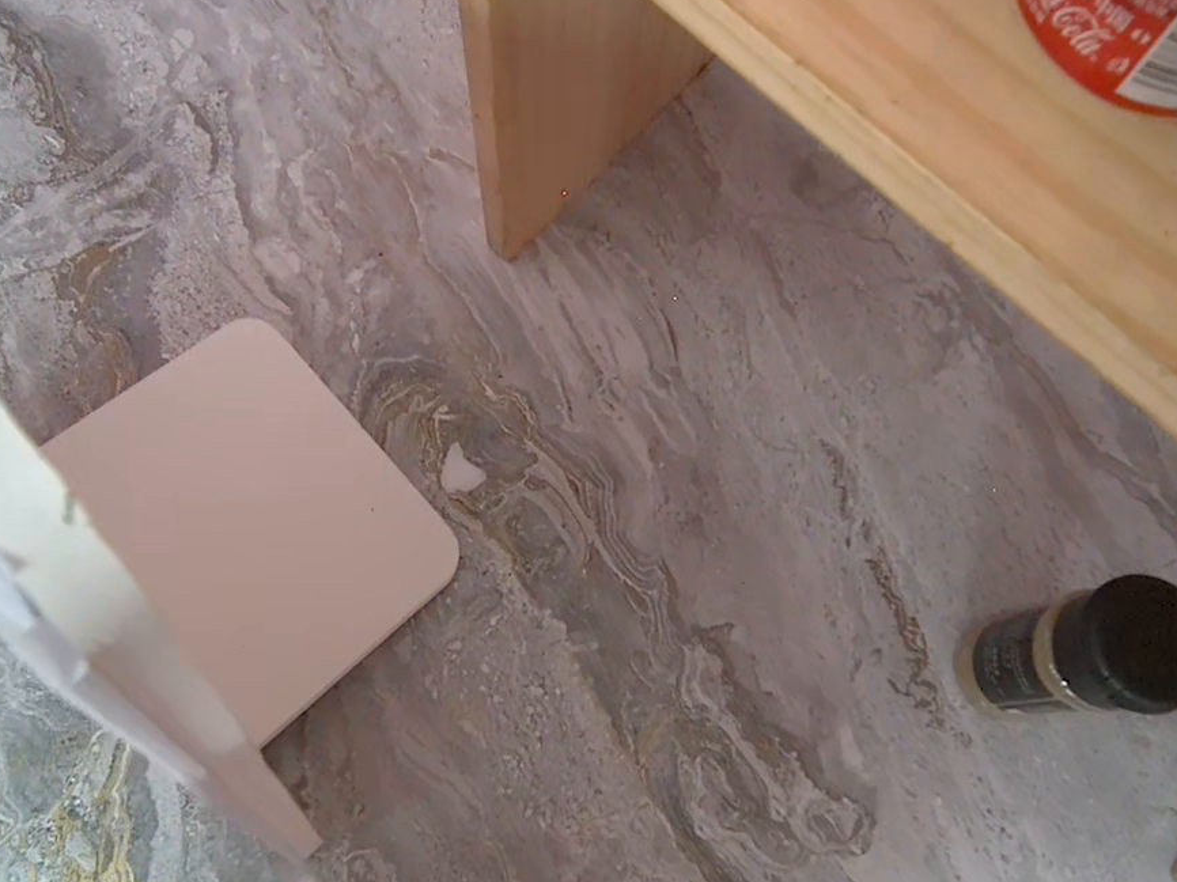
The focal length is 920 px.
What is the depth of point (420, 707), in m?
0.379
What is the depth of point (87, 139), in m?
0.437
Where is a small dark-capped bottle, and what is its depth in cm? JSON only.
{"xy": [1087, 648], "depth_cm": 29.2}
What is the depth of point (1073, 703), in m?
0.317
